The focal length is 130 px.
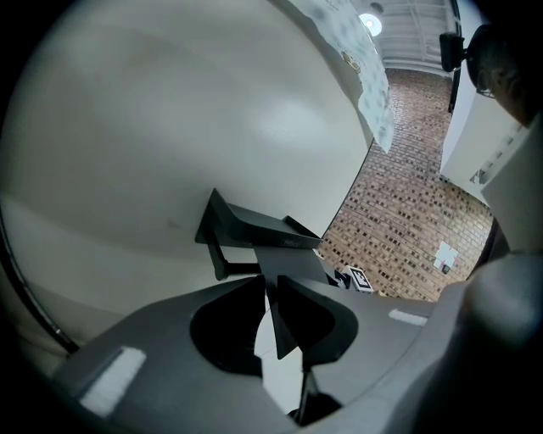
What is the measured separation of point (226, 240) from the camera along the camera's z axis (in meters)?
0.22

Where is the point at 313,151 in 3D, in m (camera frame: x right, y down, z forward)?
(0.088, -0.138, 0.248)

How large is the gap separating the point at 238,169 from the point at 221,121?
0.07m

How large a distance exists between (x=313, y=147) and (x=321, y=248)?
206.2cm

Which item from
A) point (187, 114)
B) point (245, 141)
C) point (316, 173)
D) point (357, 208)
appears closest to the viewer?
point (187, 114)

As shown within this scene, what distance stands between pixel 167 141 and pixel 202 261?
7.84 inches

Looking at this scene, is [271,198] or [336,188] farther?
[336,188]

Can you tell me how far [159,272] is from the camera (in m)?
0.17

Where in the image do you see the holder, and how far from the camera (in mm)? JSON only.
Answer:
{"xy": [250, 228], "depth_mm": 124}

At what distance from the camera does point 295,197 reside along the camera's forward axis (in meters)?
0.28

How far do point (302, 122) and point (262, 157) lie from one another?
10.7cm

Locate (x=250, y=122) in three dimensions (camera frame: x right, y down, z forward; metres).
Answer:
(-0.031, -0.137, 0.161)

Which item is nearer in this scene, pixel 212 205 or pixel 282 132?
pixel 212 205

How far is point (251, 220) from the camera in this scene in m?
0.19

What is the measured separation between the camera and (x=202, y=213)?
178 millimetres

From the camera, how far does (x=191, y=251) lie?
19.1 cm

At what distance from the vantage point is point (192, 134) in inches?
5.07

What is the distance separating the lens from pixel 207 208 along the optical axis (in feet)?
0.58
